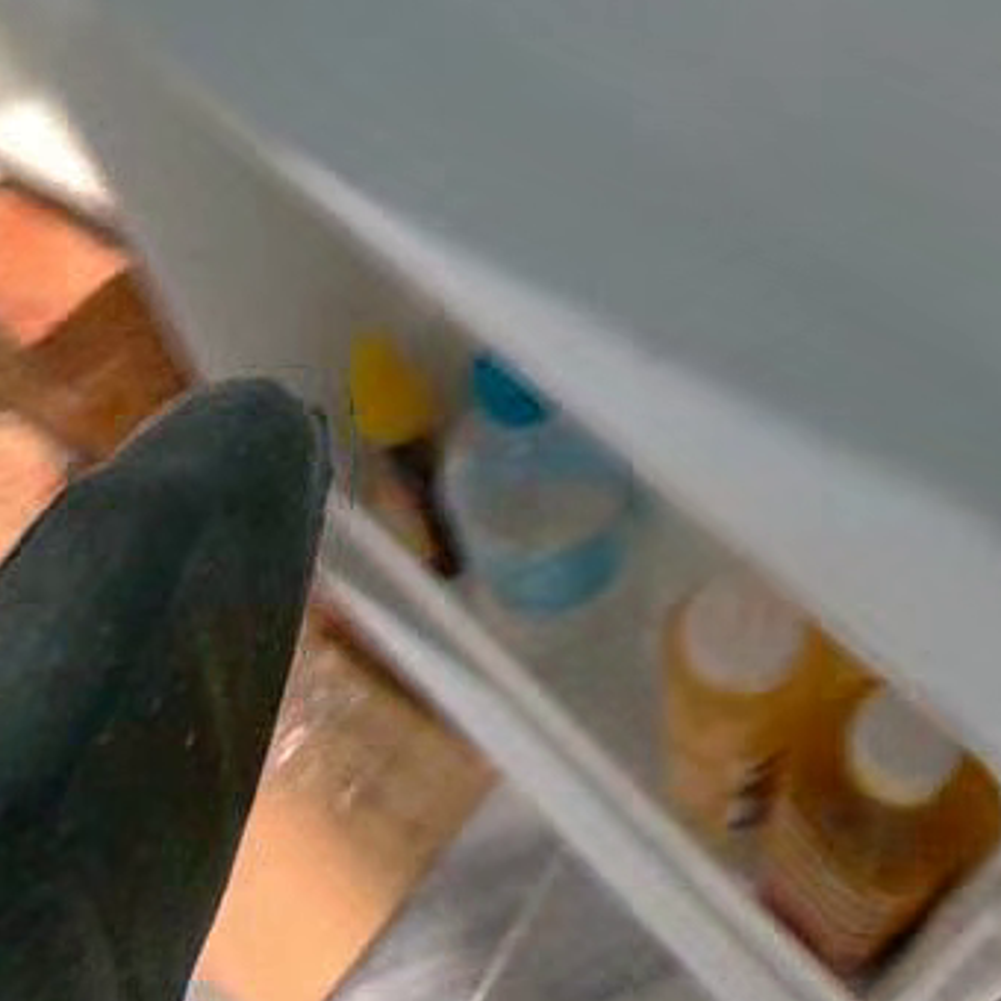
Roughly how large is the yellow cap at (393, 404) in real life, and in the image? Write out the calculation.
Real size ≈ 4.4 cm
Edge pixels: (393, 342), (393, 446)
Size in the image = 446 − 342 = 104 px
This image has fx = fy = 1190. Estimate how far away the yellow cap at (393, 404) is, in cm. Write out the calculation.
Depth = focal length × real size / size in the image = 1190 × 4.4 / 104 = 50.3 cm
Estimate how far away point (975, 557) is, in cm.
21.1
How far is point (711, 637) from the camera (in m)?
0.374
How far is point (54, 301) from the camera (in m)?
0.827
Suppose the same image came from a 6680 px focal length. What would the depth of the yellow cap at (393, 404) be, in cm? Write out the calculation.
Depth = focal length × real size / size in the image = 6680 × 4.4 / 104 = 282.6 cm
